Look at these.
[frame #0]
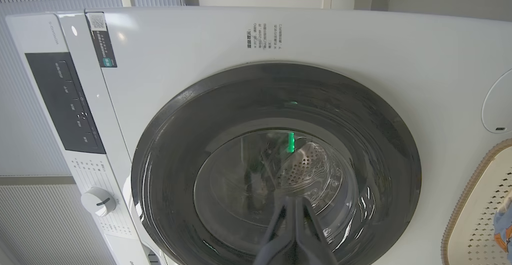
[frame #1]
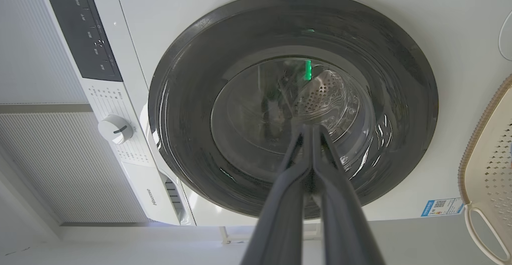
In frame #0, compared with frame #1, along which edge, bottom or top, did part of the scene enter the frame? top
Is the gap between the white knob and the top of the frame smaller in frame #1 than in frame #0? yes
